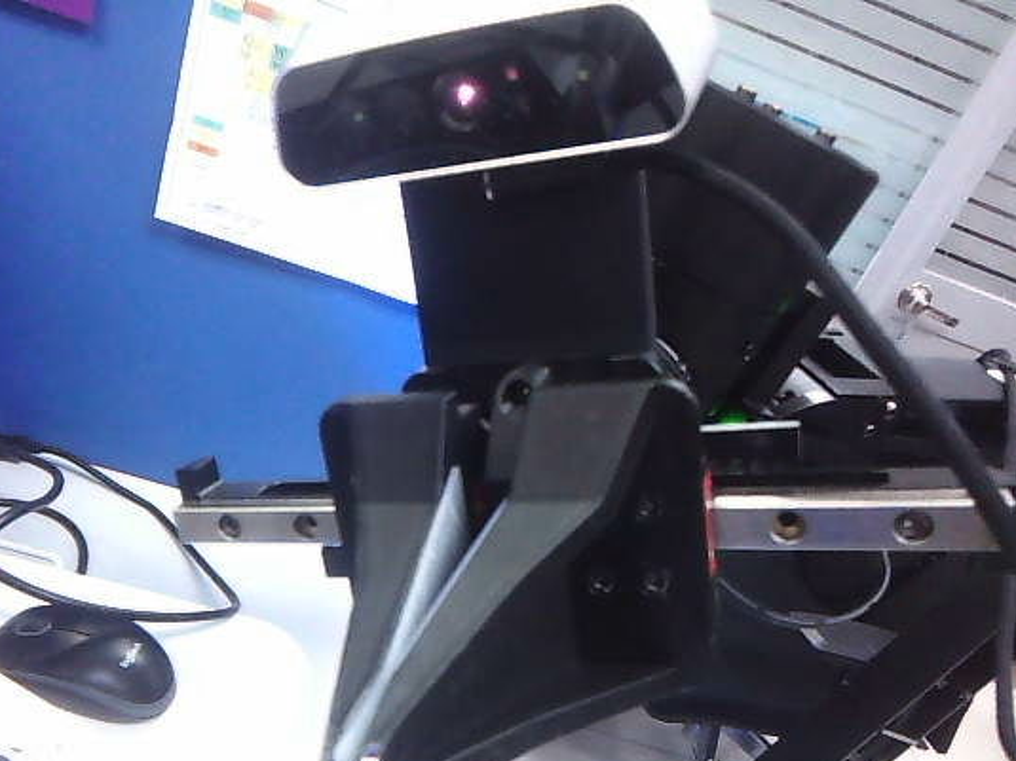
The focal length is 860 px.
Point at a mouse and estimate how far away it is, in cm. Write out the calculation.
Pixel: (90, 663)
Edge pixels: (65, 709), (98, 612)
Span in the image = sqrt((98 - 65)**2 + (709 - 612)**2) = 102 px
Physical span ~ 5.9 cm
Depth = focal length * physical span / span in the image = 860 * 5.9 / 102 = 49.7 cm
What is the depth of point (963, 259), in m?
1.917
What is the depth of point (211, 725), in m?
0.522
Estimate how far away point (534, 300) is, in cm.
17.6
